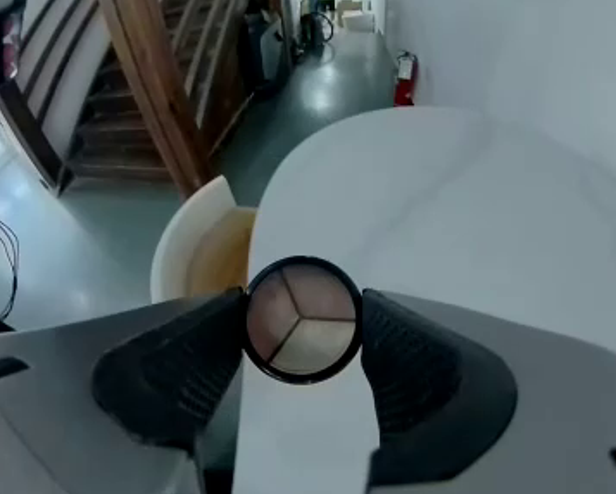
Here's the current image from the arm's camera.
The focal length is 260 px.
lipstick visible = No.
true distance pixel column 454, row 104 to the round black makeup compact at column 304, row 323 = 1.26 m.
